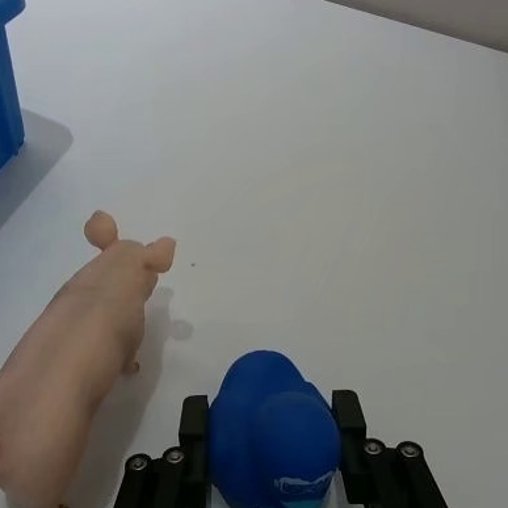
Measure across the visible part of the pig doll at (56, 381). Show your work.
Real span ≈ 7.9 cm
Edge pixels: (4, 491), (124, 239)
Span in pixels = √((124 − 4)² + (491 − 239)²) = 279 px
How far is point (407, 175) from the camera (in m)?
0.28
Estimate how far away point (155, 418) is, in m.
0.18
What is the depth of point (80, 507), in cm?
15.7
